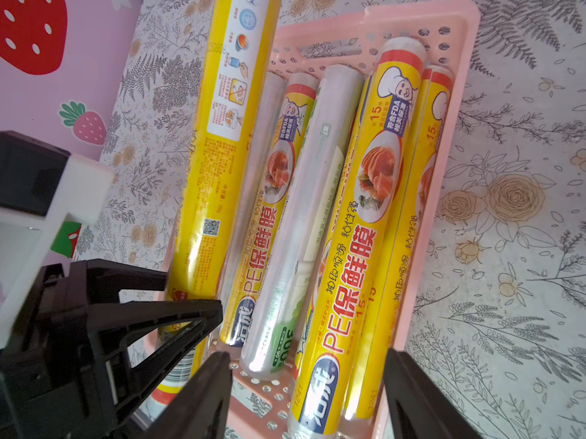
**Which way must you shift to be aligned with the pink basket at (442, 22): left or right?**
right

**Which direction along the image's vertical axis must the gripper shift to point at the pink basket?**
up

**What's the camera's distance to the pink basket in mm? No need to be exact. Spell it out.**
one hundred ninety-six millimetres

